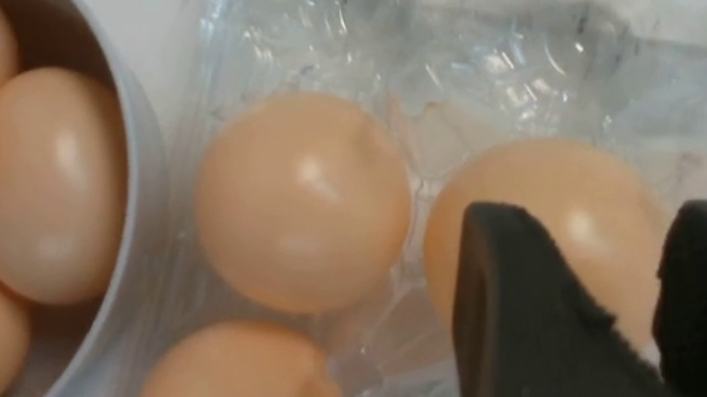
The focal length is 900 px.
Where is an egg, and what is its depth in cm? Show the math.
Location: (303, 193)
Edge pixels: (303, 92), (303, 313)
Span in the image = 313 - 92 = 221 px
True span ≈ 4.4 cm
Depth = focal length · true span / span in the image = 900 · 4.4 / 221 = 17.9 cm
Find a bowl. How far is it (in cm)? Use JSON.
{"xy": [58, 33], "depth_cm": 21.5}
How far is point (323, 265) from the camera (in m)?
0.168
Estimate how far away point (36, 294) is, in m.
0.188
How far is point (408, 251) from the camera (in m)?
0.195
